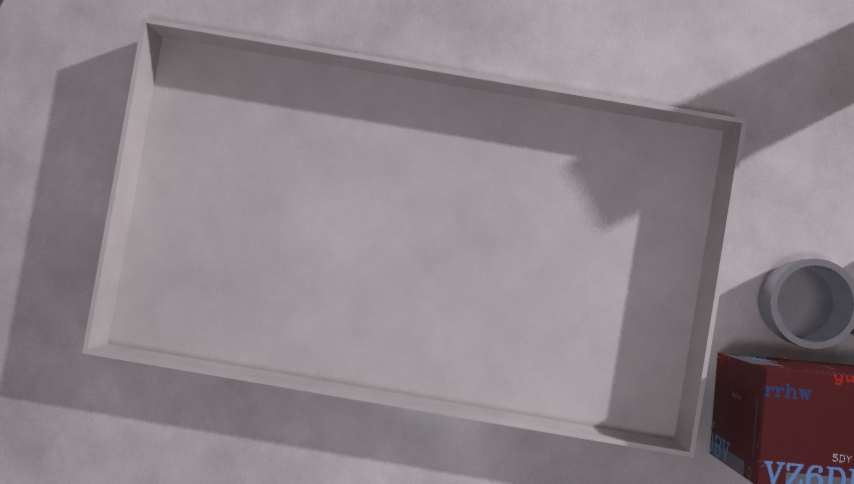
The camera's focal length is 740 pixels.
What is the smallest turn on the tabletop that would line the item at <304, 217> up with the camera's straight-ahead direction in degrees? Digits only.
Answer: 79
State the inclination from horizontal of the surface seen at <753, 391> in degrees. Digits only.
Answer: 90
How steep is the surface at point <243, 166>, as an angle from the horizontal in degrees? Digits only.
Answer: 0
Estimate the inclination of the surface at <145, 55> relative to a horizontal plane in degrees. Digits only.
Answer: 89
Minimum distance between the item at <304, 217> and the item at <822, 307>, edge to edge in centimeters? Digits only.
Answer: 2.9
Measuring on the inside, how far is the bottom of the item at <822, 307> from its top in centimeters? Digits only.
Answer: 1.7
